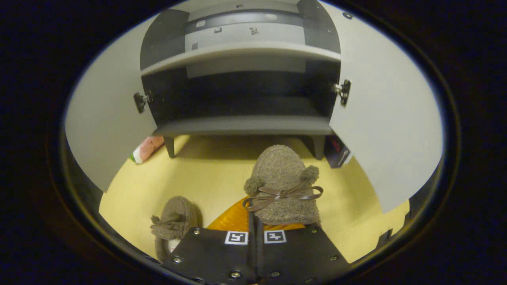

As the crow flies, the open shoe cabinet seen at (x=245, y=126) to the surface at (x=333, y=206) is 0.29 meters.
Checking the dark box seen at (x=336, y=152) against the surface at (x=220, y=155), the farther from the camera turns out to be the surface at (x=220, y=155).
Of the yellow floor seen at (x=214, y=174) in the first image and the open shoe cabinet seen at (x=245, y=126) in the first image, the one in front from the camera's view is the open shoe cabinet.
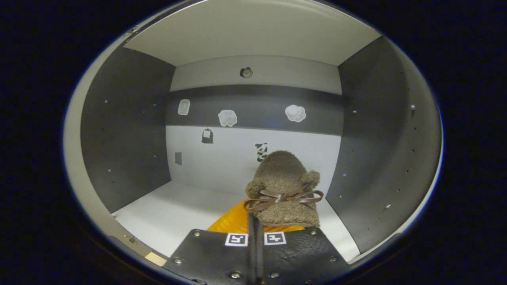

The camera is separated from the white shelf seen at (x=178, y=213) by 0.21 meters.
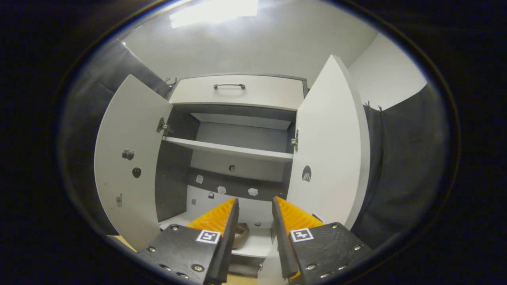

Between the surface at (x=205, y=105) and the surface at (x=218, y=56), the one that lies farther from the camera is the surface at (x=218, y=56).
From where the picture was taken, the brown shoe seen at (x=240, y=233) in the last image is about 0.42 meters away.
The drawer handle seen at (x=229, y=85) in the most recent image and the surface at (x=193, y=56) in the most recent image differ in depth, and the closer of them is the drawer handle seen at (x=229, y=85) in the most recent image.
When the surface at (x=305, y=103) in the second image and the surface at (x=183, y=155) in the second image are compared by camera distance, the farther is the surface at (x=183, y=155) in the second image.
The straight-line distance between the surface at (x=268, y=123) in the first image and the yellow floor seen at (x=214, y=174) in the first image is 0.20 meters.
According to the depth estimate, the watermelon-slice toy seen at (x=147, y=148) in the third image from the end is 0.33 meters from the camera.
